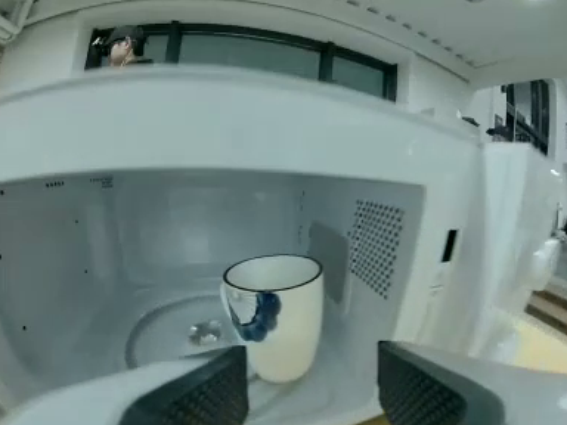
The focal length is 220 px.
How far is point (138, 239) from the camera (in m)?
0.300
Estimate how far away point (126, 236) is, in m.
0.290
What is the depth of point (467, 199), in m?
0.122
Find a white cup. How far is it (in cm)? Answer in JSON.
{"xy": [270, 297], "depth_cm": 13.5}
